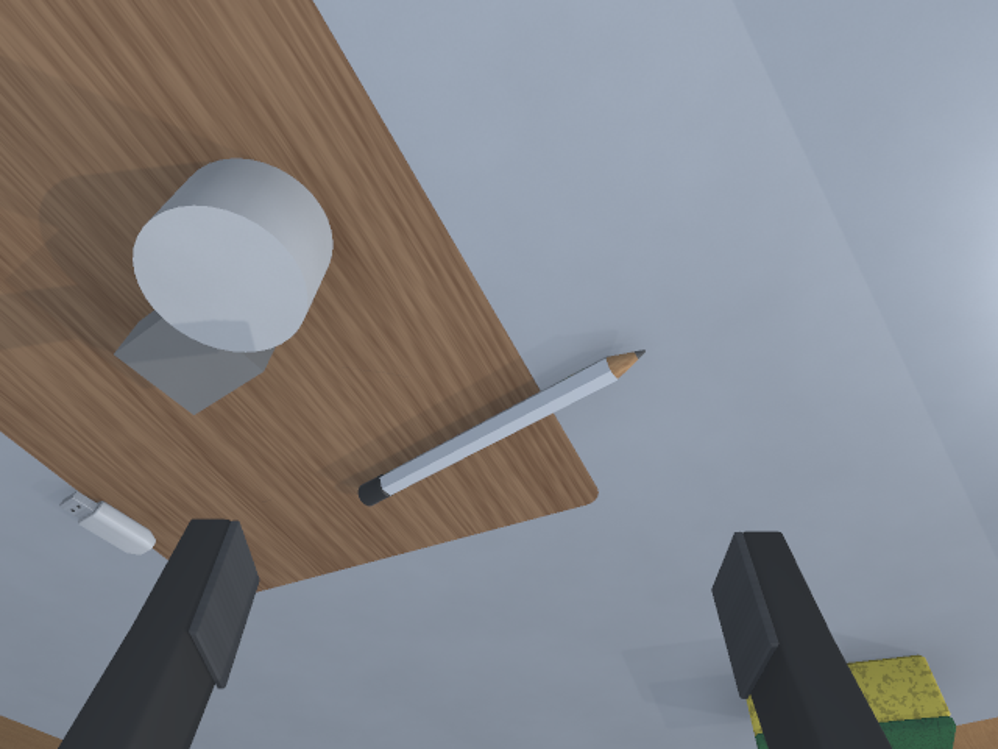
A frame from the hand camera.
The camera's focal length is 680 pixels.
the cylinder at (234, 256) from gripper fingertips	12.4 centimetres
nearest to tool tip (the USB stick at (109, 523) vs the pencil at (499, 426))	The pencil
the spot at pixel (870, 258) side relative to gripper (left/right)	Right
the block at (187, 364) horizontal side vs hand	Left
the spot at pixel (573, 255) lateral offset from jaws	Right: 2.7 centimetres
